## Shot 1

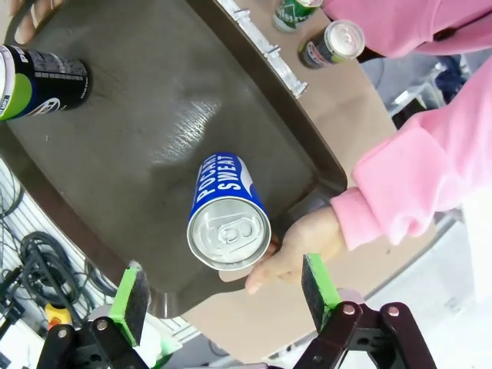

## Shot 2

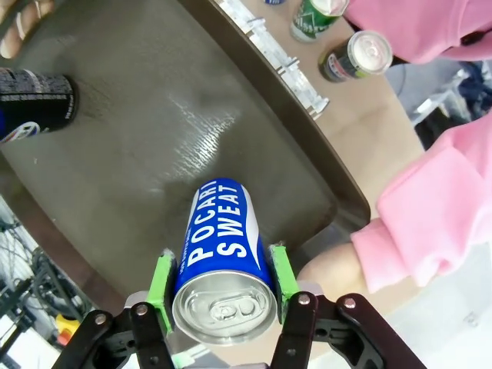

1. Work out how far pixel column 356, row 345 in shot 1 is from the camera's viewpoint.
9 centimeters
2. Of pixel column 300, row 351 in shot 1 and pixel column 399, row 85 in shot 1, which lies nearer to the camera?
Pixel column 399, row 85 in shot 1
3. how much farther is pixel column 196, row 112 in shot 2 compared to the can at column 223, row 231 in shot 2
13 centimeters
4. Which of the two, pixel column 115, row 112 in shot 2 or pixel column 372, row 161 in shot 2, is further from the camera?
Pixel column 372, row 161 in shot 2
